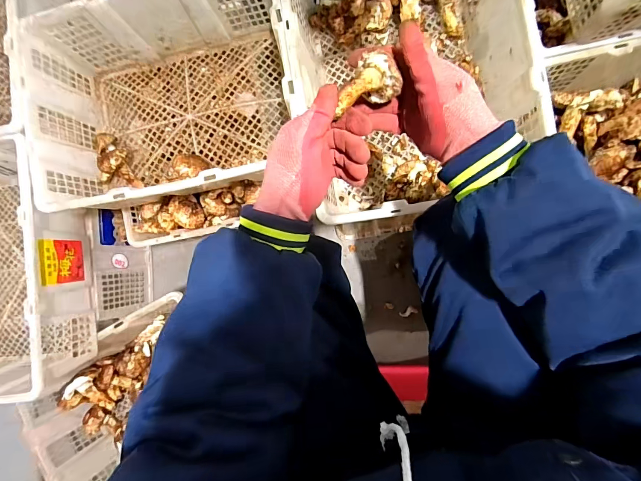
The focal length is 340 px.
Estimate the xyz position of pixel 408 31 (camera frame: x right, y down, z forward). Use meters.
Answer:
(0.075, -0.177, 0.290)

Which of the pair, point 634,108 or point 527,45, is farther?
point 634,108

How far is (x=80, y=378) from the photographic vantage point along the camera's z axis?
30.75 inches

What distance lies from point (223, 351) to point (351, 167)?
0.630 feet

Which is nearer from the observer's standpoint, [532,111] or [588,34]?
[532,111]

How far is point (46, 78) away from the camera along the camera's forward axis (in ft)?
2.059

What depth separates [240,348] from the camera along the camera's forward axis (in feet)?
0.884

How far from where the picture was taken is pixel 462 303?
1.161ft

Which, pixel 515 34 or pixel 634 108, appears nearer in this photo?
pixel 515 34

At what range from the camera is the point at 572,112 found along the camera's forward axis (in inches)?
27.58

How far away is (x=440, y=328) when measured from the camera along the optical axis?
0.378 metres

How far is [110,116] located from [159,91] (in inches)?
4.88

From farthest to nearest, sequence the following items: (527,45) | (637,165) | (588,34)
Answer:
(637,165) > (588,34) > (527,45)

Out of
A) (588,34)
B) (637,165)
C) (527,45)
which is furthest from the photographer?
(637,165)

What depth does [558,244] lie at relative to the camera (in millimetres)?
251

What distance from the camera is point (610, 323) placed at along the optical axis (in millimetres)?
239

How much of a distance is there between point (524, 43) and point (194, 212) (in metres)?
0.660

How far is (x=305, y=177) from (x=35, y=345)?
605 mm

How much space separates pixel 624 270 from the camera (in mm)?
244

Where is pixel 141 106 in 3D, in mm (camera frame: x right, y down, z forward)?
(-382, -285, 726)

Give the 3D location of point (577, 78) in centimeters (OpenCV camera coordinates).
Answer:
(52.8, -33.1, 69.9)

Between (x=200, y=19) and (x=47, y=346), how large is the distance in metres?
0.670

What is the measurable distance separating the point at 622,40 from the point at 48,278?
1149 millimetres
